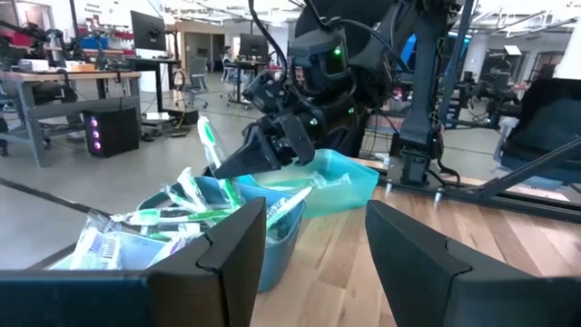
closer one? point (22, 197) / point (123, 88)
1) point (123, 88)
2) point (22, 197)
2
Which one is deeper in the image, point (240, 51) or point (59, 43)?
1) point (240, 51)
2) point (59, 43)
1
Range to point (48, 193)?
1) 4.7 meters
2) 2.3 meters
2
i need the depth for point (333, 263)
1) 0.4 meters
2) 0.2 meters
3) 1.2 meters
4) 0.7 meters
1
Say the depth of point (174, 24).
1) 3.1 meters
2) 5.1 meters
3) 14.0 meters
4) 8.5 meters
2
